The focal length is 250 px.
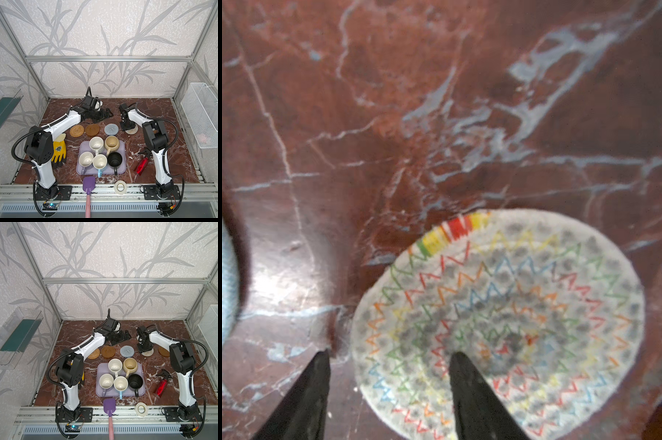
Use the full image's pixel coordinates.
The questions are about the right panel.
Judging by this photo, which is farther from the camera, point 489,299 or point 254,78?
point 489,299

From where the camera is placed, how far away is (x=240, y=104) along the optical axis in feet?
0.206

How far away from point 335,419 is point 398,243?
0.276 feet

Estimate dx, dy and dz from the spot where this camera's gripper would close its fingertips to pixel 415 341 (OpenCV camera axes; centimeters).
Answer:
(1.2, -0.8, 0.2)

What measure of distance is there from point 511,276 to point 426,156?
48mm

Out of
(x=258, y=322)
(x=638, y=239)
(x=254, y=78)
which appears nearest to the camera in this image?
(x=254, y=78)

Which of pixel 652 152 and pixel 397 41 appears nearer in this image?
pixel 397 41

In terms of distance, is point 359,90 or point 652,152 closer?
point 359,90

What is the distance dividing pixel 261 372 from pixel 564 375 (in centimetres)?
12.3

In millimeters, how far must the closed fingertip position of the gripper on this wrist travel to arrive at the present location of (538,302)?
61

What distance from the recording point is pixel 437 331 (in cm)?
9.4

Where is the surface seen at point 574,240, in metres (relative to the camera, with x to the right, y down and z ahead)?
(0.042, 0.006, 0.095)

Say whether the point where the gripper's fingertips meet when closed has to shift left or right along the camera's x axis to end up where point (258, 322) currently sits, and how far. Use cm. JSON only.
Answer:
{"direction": "left", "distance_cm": 4.7}

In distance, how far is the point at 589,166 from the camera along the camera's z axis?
93 mm

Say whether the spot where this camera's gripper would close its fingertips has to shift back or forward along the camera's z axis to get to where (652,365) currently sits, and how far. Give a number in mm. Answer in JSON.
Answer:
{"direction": "forward", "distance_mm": 35}

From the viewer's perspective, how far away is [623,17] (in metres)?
0.082

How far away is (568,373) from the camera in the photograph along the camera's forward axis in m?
0.111

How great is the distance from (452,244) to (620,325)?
0.236ft

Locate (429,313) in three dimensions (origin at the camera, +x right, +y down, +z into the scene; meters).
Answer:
(-0.005, 0.032, 0.092)

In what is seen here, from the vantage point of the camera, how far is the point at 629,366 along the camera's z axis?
11.7cm

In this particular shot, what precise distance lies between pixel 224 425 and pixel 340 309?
0.081 metres

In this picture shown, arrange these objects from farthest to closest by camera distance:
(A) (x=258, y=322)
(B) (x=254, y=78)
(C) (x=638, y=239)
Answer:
(C) (x=638, y=239) > (A) (x=258, y=322) > (B) (x=254, y=78)

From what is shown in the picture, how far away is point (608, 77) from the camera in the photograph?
8.6 centimetres

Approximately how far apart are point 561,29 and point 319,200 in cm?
8.5

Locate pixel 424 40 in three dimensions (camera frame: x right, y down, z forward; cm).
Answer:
(-0.5, -4.7, 7.1)

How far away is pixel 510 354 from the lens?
104 millimetres

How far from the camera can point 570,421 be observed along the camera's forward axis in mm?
119
